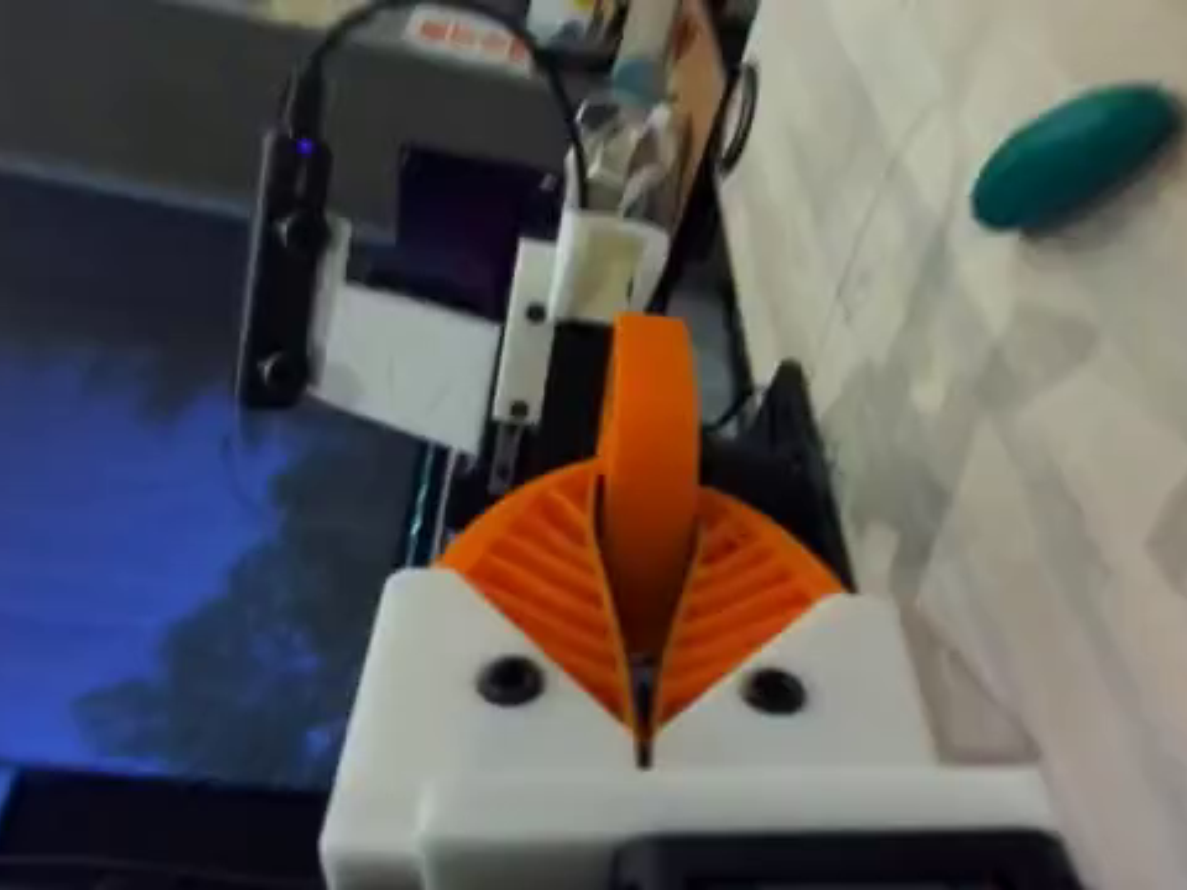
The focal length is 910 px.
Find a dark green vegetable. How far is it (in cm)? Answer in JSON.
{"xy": [1074, 156], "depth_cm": 30.0}
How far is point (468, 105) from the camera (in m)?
3.168
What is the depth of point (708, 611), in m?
0.164
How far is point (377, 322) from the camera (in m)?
0.396
